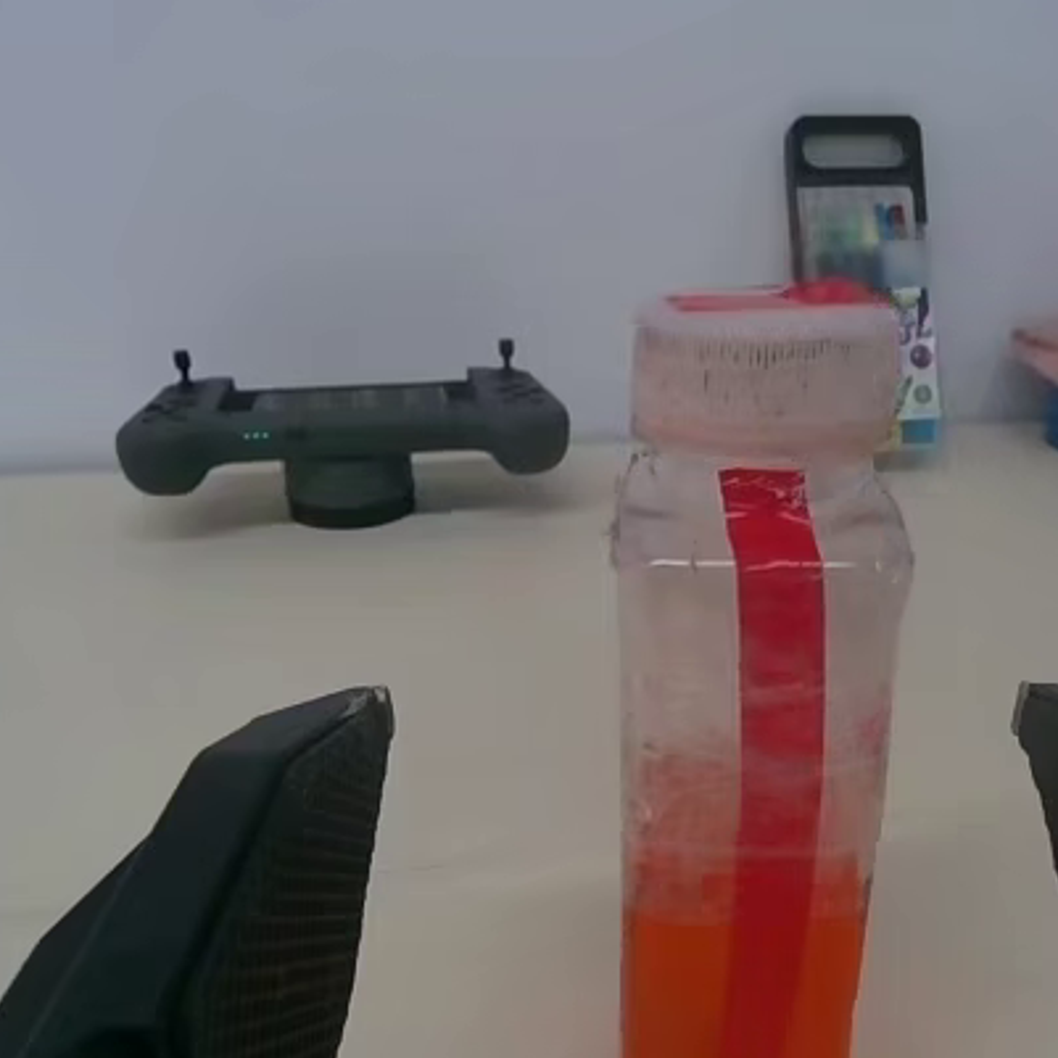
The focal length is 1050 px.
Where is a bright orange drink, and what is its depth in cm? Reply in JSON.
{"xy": [732, 1046], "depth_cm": 17.6}
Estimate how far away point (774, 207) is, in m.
0.626
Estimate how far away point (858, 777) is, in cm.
15.5
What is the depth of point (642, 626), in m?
0.147
